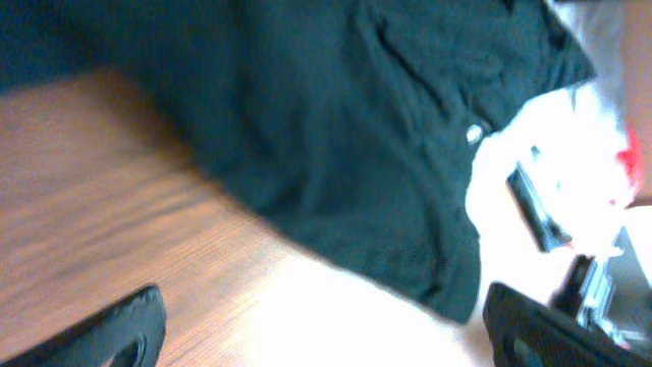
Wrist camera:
Query: Question for the scene: gripper goes 12 centimetres ahead in its facing direction — is the garment at (324, 95) still beyond it?
Result: Yes
Query: vertical gripper-frame offset to the garment at (324, 95)?
Result: Up by 1.9 centimetres
